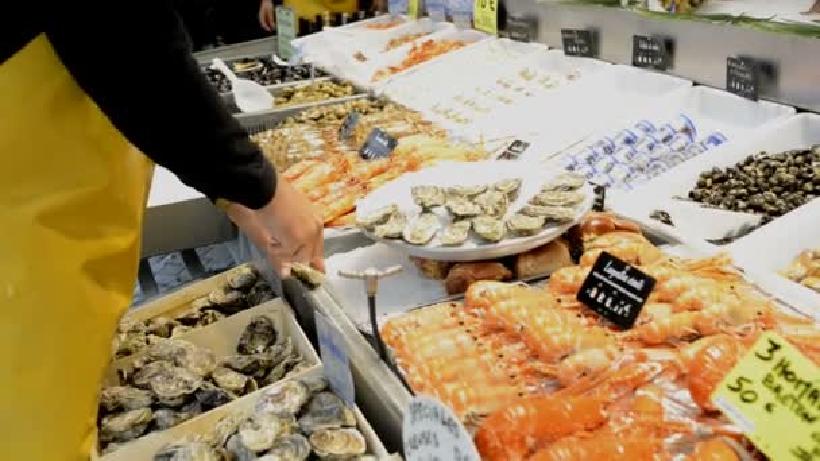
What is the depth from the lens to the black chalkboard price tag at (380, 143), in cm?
270.1
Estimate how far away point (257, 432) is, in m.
1.50
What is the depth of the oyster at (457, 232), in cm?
180.2
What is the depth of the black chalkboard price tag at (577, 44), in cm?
325.8
